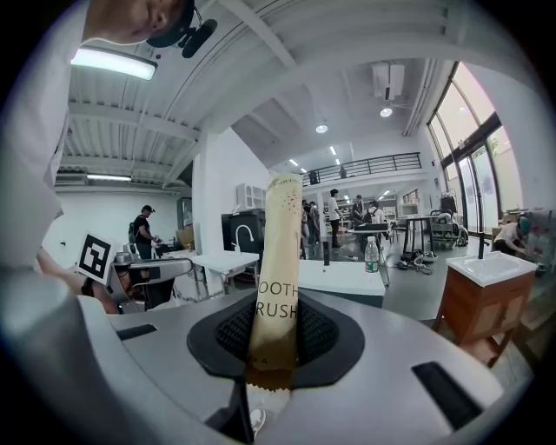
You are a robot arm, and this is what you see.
Question: what depth is the point at (274, 334) at
No need to be exact. Spell it out.
Answer: seven centimetres

Question: What's the distance to the point at (309, 215) from the camera position? No need to be exact. Spell it out.
Answer: four hundred nineteen centimetres

Question: Estimate the distance between the camera and the point at (267, 281). No need to be exact. Spell it out.
Answer: nine centimetres

Question: The point at (188, 135) is less than 340 centimetres from camera, true? Answer yes or no.
Answer: yes

Question: Tell me how far it is between the point at (274, 334) and the point at (267, 281). No need to be exact. Spell it out.
Answer: four centimetres

Question: Work out how far the point at (342, 276) is from the point at (174, 170). No need to be exact. Spell it out.
Answer: three hundred eighty-four centimetres

